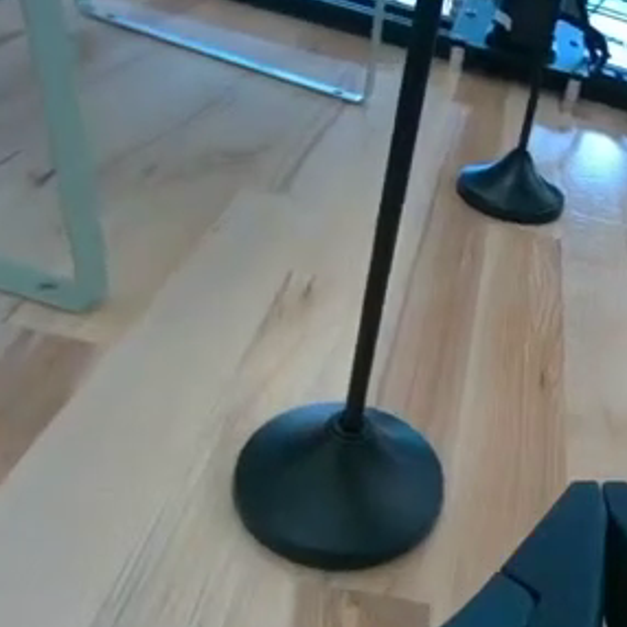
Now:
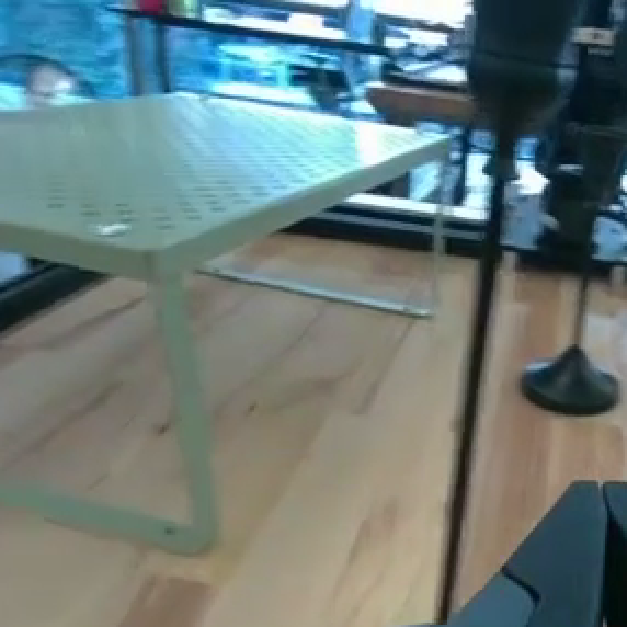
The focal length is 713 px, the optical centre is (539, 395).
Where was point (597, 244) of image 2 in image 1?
[553, 53]
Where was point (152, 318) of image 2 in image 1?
[29, 58]
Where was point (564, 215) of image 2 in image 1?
[519, 14]
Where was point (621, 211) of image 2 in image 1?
[583, 18]
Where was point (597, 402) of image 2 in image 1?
[538, 212]
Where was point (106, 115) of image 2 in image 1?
out of view
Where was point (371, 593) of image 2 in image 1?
[280, 370]
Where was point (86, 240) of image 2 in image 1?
out of view
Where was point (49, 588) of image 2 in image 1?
out of view
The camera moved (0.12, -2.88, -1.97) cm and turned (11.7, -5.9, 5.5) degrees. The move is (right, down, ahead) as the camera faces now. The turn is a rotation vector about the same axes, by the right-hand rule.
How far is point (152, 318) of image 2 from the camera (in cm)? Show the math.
Match in image 1: (29, 58)
Lens distortion: too large to triangulate
Depth by eye ≈ 51.8 cm
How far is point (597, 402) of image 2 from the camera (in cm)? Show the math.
Match in image 1: (538, 212)
Lens distortion: small
Corrected for the turn = (538, 212) rotated by (-11.7, 5.9, -5.5) degrees = (600, 358)
Shift in y = 358 - 402 = -44 px
Pixels from centre = 358 - 395 = -37 px
Depth = (focal length × move down - pixels from centre × move ahead) / shift = (713 × (-2.88) - (-37) × (-1.97)) / (-44) = (-2053.44 - 72.89) / (-44) = -2126.33 / (-44) = 48.3 cm
